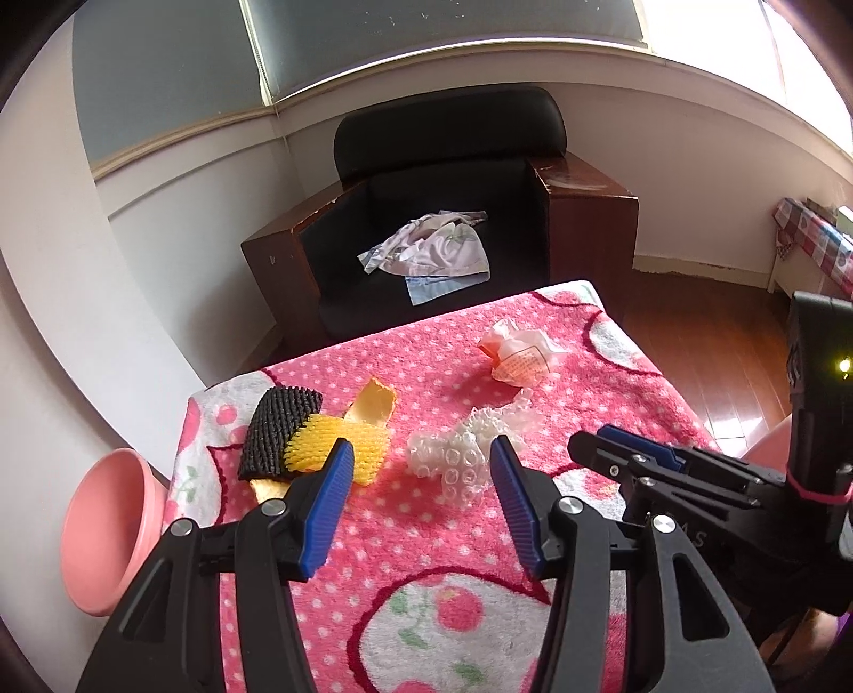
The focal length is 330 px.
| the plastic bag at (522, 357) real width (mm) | 64 |
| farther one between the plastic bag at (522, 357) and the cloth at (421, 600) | plastic bag |
